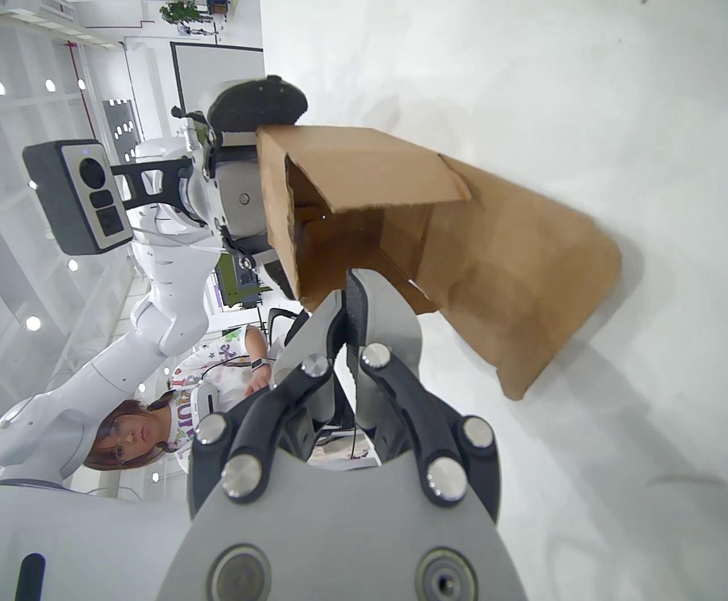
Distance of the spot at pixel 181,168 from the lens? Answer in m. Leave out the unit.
0.231
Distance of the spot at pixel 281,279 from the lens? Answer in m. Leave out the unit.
0.203
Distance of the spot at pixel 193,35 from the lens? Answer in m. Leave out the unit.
3.538
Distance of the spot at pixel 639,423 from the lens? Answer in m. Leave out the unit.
0.078
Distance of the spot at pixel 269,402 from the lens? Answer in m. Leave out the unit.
0.070
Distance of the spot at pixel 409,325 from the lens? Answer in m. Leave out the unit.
0.093
